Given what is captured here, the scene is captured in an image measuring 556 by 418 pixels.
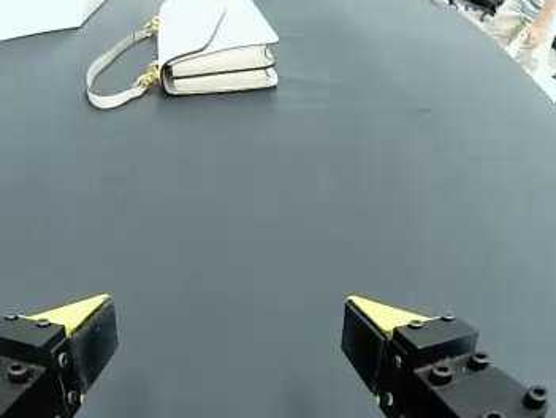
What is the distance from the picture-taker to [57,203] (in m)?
0.253

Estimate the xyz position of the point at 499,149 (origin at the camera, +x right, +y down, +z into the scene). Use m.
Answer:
(0.320, -0.076, 0.397)

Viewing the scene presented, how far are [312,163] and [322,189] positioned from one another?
0.033 meters

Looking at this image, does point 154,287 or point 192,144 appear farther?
point 192,144

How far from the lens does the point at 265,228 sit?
0.893ft

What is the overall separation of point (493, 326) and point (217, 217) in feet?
0.870

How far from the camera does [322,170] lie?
1.052 ft

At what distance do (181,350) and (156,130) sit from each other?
0.223m

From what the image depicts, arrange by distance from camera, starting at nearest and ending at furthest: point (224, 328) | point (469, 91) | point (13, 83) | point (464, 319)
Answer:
1. point (224, 328)
2. point (464, 319)
3. point (13, 83)
4. point (469, 91)

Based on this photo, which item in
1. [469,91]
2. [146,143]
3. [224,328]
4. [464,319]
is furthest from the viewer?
[469,91]

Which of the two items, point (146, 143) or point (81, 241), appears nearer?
point (81, 241)

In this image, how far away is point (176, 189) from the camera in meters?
0.282

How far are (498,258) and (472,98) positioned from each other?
0.309 meters

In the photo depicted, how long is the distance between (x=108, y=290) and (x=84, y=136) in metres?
0.183

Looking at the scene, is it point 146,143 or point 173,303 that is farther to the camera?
point 146,143

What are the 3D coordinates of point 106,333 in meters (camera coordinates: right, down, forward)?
(-0.054, 0.042, 0.094)

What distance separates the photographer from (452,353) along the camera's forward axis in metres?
0.072

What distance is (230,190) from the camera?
0.951 feet

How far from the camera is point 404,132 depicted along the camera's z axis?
1.243 ft

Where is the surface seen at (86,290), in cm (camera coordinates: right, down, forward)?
(-13.9, 6.3, 21.4)

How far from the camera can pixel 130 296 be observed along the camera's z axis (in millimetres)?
219

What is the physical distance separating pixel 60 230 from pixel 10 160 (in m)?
0.129

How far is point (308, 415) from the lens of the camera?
189mm
